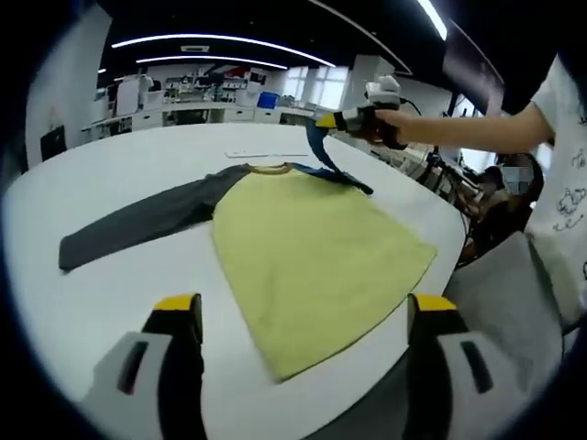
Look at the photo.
Measure the straight-line distance from pixel x=344, y=298 to the blue sleeve at x=317, y=143. Roughly is fine. Spell it out.
=> thirty-two centimetres
how far away is pixel x=344, y=298 from the camera in this shot
Roughly is fine. Spell it out.
=> twenty-one centimetres
How far does the blue sleeve at x=317, y=143 lie from the point of view of this shot? Roughly is fine. Spell it out.
=> forty-one centimetres
How much more depth does pixel x=434, y=200 have than pixel x=361, y=337? Roughly is fine. Spell it out.
=> forty-six centimetres
Estimate the distance from the camera to the yellow raglan shirt at x=321, y=247. Roughly is fine. Spell it out.
=> twenty-eight centimetres
Tell me how far into the scene pixel x=373, y=282 sits, measured from the camera. Roughly is fine. Spell it out.
=> twenty-four centimetres
Pixel x=408, y=95 or pixel x=153, y=320: which one is farther away from the camera?
=> pixel x=408, y=95
Pixel x=340, y=368 is how far from the camera? Roughly is fine. Spell it out.
=> fourteen centimetres
